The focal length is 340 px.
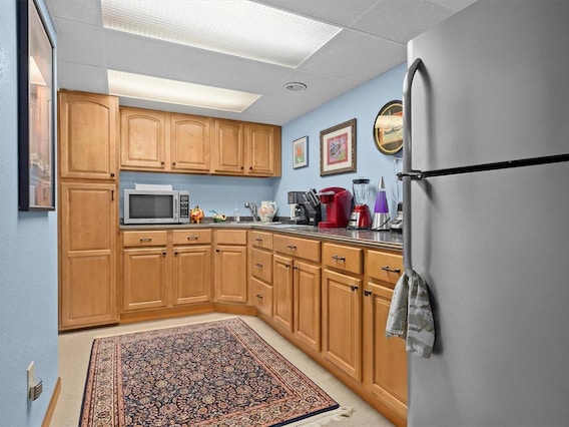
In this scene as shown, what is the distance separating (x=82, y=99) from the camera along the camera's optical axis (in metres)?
3.16

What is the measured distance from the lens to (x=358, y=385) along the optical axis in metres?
1.94

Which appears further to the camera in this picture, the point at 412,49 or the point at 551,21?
the point at 412,49

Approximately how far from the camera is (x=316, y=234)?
2.30 m

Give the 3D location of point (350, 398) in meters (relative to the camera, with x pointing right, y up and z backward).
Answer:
(0.38, -1.07, -1.94)

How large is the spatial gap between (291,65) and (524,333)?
2403 millimetres

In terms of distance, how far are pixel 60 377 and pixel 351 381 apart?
1.84 metres

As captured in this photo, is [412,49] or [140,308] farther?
[140,308]

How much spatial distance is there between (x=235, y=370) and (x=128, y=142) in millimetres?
2602

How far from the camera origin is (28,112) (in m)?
1.30

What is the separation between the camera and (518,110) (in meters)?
0.79

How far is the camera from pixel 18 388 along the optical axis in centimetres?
122

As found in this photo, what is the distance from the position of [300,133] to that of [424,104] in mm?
2971

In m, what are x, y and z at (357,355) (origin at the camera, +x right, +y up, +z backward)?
(0.41, -0.79, -1.88)

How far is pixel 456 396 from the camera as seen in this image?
37.3 inches

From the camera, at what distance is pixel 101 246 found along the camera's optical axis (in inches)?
126

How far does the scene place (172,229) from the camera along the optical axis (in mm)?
3505

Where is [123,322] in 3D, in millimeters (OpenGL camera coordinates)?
(-1554, -1054, -3341)

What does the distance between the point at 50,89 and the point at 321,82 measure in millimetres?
1944

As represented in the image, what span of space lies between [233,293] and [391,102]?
238 cm

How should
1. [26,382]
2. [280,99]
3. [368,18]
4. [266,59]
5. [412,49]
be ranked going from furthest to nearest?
1. [280,99]
2. [266,59]
3. [368,18]
4. [26,382]
5. [412,49]

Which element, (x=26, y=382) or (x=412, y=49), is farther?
(x=26, y=382)

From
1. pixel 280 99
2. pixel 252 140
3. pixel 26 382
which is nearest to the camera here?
pixel 26 382
